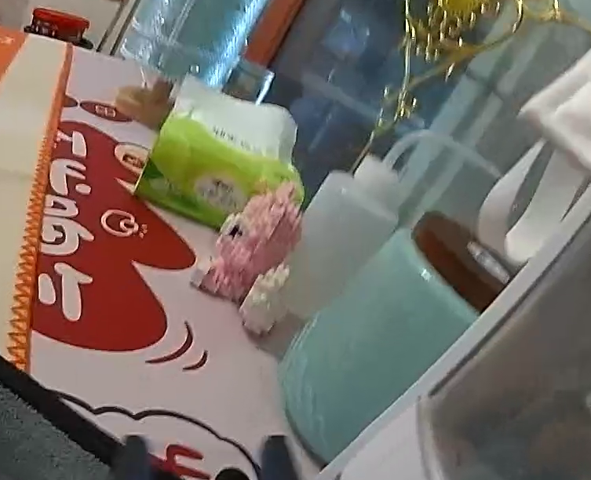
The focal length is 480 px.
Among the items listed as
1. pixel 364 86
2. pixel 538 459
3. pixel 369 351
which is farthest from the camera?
pixel 364 86

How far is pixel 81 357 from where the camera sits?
0.752 ft

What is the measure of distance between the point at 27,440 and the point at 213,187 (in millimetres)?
275

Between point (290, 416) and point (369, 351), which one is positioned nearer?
point (369, 351)

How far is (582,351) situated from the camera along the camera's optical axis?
0.113m

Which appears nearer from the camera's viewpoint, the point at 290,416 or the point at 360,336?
the point at 360,336

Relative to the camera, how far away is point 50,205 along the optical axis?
32.5cm

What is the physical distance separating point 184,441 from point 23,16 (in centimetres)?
200.2

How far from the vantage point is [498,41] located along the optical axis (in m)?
0.397

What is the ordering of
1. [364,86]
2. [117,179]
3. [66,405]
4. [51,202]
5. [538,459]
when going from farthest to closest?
1. [364,86]
2. [117,179]
3. [51,202]
4. [66,405]
5. [538,459]

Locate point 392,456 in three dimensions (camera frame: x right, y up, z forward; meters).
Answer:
(0.031, -0.062, 0.130)

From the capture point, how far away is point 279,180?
1.363 feet

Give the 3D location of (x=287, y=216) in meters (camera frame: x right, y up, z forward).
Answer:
(-0.005, 0.016, 0.322)

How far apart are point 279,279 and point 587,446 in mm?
217

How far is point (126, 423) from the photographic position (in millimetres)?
212

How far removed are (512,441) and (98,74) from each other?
69.9 cm

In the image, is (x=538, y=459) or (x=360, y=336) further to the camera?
(x=360, y=336)

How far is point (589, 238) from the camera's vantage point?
0.358 ft

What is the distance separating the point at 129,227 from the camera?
14.04 inches

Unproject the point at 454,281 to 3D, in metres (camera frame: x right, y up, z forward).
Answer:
(0.079, -0.018, 0.228)

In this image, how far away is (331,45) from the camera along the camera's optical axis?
630mm

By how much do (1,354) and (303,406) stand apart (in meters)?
0.169

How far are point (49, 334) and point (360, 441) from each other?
173mm
